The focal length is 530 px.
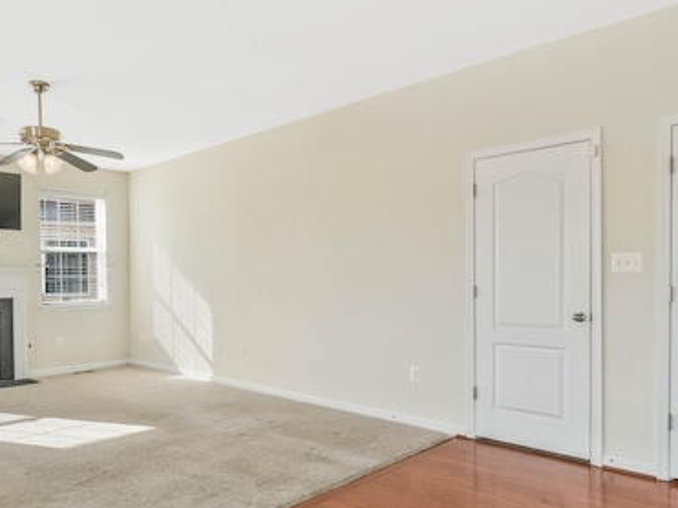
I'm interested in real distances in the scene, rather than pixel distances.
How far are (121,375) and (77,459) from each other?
3145 millimetres

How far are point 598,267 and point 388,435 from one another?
6.14ft

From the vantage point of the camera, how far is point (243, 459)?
3.51 m

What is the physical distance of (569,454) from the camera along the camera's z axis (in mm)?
3708

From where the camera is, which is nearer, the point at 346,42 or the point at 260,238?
the point at 346,42

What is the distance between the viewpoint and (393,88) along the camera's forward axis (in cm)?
457

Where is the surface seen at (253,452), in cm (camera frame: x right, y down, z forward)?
(-62, 141, 366)

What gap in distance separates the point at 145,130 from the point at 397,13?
314 cm

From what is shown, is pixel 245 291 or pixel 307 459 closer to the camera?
pixel 307 459

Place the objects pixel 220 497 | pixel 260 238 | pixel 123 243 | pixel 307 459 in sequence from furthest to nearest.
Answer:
1. pixel 123 243
2. pixel 260 238
3. pixel 307 459
4. pixel 220 497

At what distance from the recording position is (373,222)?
15.4 feet

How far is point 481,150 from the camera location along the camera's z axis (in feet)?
13.5

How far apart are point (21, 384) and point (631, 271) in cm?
602

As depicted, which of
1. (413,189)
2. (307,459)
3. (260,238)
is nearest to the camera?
(307,459)

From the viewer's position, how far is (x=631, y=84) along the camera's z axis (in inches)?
141

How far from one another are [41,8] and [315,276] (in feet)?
10.3

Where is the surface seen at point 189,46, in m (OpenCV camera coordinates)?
(-1.00, -1.37, 3.50)

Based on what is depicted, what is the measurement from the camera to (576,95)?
3752 millimetres

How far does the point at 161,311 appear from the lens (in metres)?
6.79

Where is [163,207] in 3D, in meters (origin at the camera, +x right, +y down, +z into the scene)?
(-2.31, -0.60, 6.77)

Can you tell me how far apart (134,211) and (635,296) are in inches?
238

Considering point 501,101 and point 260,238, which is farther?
point 260,238

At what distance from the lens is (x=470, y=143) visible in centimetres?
418
